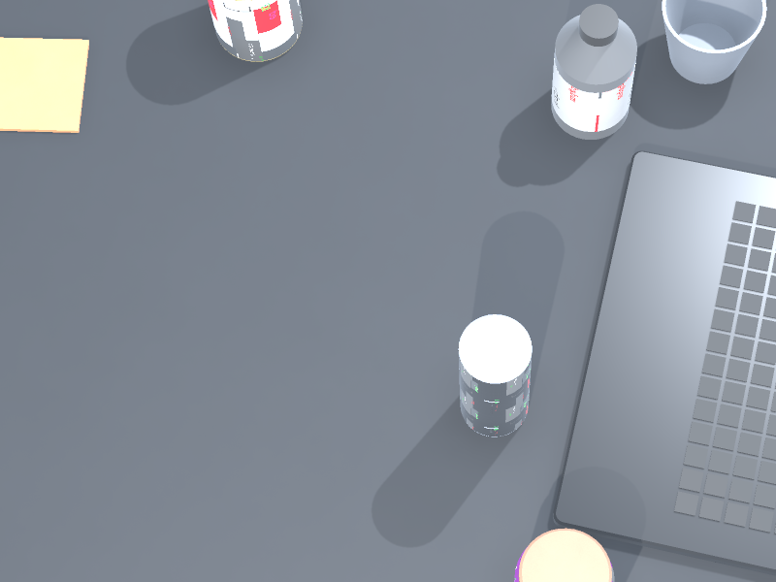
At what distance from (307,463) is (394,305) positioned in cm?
14.7

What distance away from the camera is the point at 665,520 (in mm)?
1563

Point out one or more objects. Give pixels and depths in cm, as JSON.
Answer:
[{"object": "bottle", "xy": [593, 74], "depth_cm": 160.1}]

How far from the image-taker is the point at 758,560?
154.9 centimetres

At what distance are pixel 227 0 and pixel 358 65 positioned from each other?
142mm

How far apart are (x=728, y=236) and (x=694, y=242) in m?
0.03

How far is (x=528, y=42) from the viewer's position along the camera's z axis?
173.3 centimetres

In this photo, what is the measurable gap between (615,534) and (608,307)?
183 millimetres

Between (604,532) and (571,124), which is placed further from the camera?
(571,124)

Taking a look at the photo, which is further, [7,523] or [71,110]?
[71,110]

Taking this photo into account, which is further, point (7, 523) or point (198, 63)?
point (198, 63)

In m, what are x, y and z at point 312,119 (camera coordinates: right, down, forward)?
(-0.062, -0.142, 1.714)

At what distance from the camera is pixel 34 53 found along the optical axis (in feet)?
5.72

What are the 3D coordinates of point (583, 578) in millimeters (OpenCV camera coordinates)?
(136, 200, 1444)

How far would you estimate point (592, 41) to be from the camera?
1.58 m

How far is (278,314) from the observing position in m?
1.65

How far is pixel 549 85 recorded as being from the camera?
171.7 cm

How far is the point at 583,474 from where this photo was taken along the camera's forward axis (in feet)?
5.18
